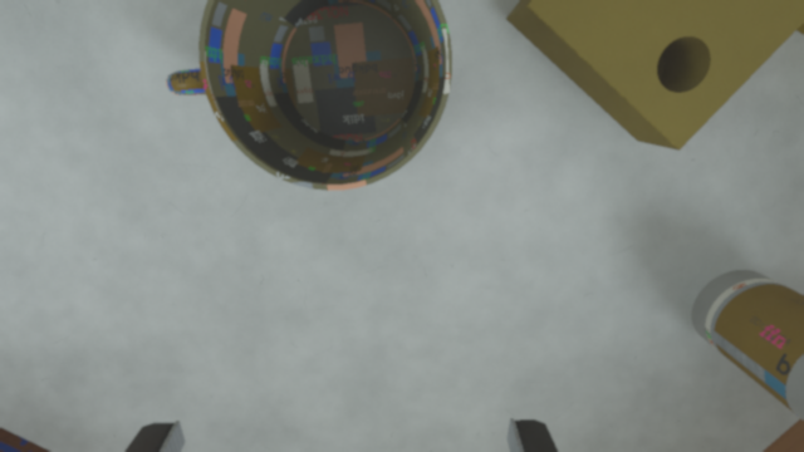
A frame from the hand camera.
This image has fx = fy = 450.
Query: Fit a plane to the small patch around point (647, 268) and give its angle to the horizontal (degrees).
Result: 0
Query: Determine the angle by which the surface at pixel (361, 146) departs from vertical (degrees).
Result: 11
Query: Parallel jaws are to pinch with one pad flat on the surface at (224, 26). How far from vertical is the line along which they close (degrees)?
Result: 89
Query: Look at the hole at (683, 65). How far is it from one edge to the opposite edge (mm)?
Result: 27
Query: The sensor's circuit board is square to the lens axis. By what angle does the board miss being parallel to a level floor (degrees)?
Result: 17
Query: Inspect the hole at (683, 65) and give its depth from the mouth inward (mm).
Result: 40
